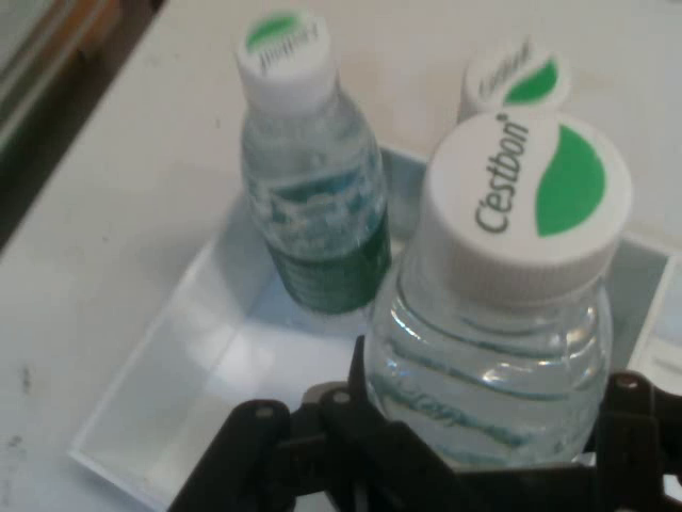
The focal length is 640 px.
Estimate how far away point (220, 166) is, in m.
0.44
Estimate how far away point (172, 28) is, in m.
0.51
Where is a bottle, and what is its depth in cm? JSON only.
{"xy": [311, 157], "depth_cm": 25.0}
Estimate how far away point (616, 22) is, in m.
0.46
